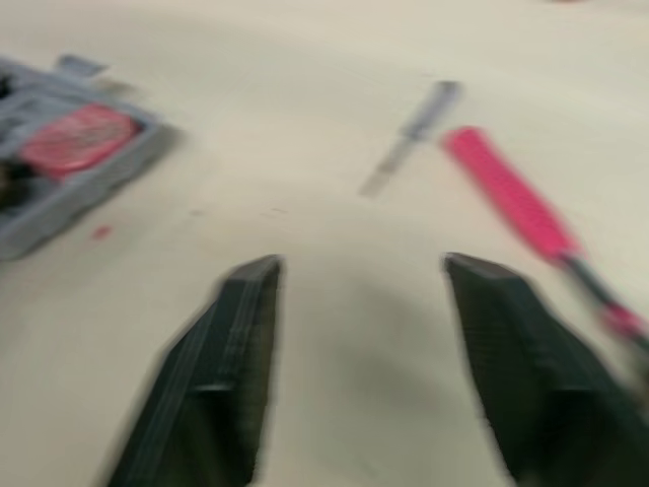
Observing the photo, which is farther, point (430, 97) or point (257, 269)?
point (430, 97)

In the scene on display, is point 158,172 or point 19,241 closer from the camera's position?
point 19,241

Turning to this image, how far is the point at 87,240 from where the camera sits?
206mm

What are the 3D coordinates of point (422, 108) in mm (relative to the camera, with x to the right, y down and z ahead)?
(67, -94, 278)

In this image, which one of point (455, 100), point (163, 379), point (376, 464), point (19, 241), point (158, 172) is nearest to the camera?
point (163, 379)

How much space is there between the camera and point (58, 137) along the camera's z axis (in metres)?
0.24

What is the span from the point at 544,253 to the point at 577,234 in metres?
0.03

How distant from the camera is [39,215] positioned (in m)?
0.20

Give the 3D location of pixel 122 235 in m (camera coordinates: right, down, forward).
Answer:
(-0.107, -0.003, 0.208)

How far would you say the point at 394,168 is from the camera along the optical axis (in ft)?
0.78

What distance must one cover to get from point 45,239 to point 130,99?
0.13 m

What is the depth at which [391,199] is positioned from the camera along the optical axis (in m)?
0.22

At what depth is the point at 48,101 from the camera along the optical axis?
0.27m

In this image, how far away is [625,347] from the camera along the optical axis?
16.1 cm

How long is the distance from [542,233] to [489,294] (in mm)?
141

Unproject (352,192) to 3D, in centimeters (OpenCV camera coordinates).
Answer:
(1.5, -2.8, 22.7)

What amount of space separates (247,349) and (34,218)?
0.19 m

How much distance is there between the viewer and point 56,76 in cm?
28.7

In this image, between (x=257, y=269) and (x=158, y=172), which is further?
(x=158, y=172)

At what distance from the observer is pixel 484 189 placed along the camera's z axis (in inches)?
8.74

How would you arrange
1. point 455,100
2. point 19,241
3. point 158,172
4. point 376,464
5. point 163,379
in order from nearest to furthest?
point 163,379
point 376,464
point 19,241
point 158,172
point 455,100

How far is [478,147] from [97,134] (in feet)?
0.75

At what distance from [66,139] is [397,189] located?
0.652ft
